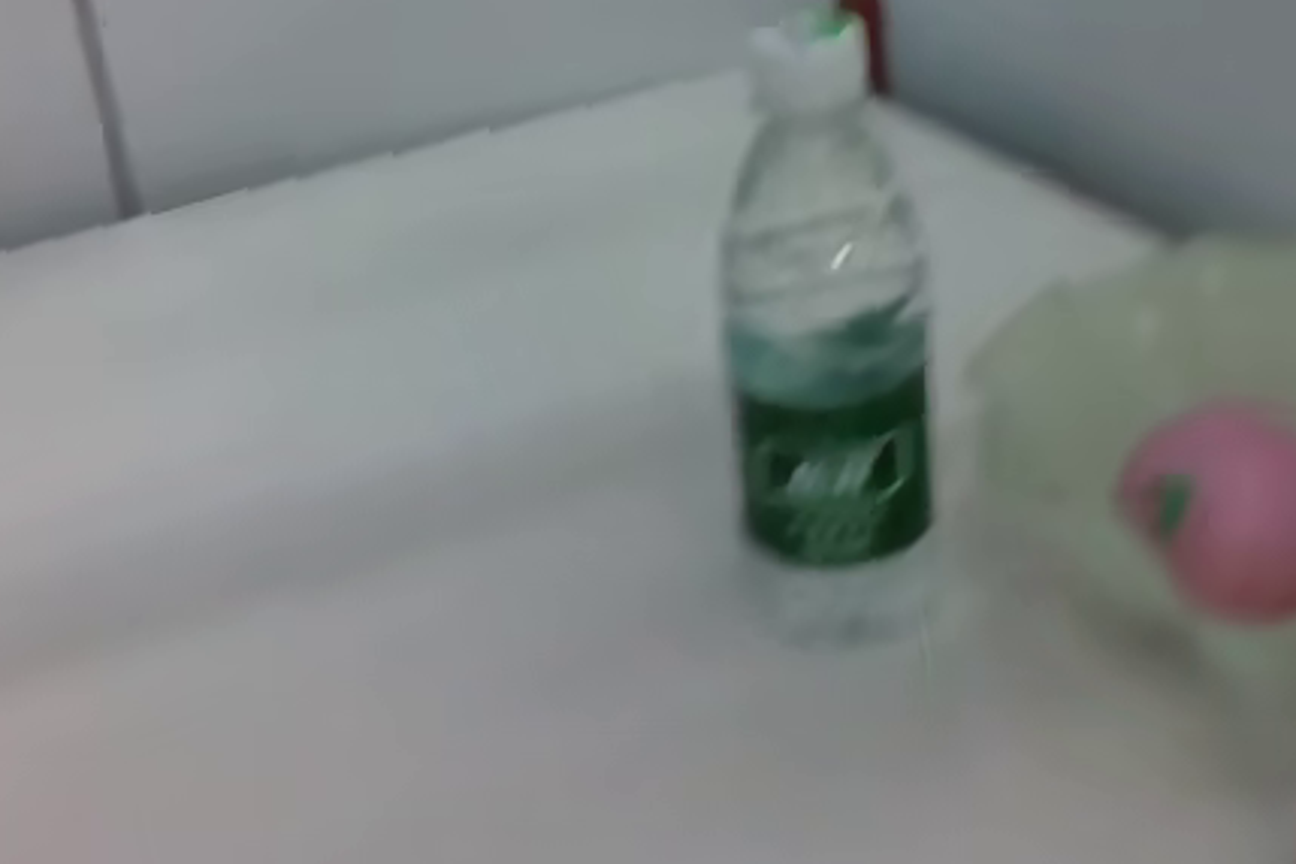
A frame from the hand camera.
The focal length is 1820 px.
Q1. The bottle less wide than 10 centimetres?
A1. Yes

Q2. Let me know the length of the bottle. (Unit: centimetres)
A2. 18.3

